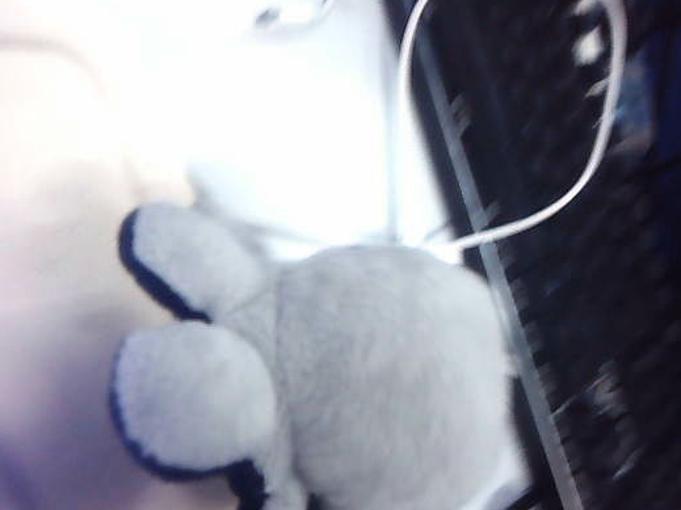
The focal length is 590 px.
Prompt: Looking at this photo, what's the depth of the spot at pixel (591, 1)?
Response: 34.3 centimetres

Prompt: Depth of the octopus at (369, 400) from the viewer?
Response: 9.4 centimetres

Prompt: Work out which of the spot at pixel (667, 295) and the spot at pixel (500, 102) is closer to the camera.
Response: the spot at pixel (500, 102)

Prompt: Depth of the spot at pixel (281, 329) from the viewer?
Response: 9.5 centimetres

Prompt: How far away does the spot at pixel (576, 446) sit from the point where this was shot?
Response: 31.2 centimetres

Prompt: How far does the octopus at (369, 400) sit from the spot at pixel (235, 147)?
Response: 14.8 centimetres

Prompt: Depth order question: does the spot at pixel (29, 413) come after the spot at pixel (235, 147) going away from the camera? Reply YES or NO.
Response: NO

